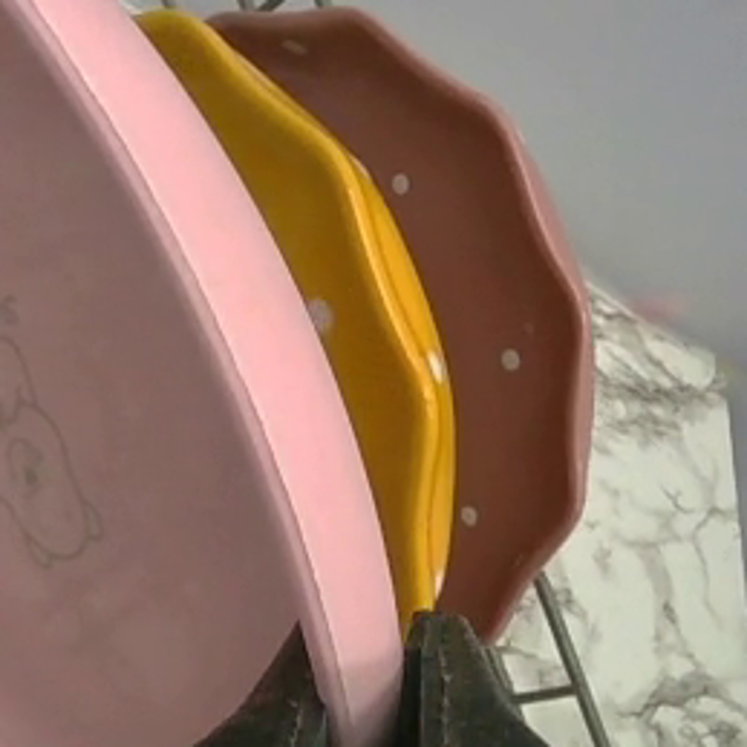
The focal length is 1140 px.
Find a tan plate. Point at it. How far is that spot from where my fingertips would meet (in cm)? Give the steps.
Where the fingertips would meet: at (394, 641), depth ~ 14.9 cm
Tan plate: at (460, 180), depth ~ 29.1 cm
Ahead = object depth - fingertip depth = 29.1 - 14.9 = 14.2 cm
Right of the fingertips ~ 1.1 cm
Down from the fingertips ~ -10.0 cm
Distance = sqrt(ahead**2 + right**2 + down**2) = sqrt(14.2**2 + 1.1**2 + (-10.0)**2) = 17.4 cm
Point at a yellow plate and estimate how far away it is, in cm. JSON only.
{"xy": [330, 223], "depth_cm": 23.4}
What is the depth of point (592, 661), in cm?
56.7
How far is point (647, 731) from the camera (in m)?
0.585
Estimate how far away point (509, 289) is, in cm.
28.9
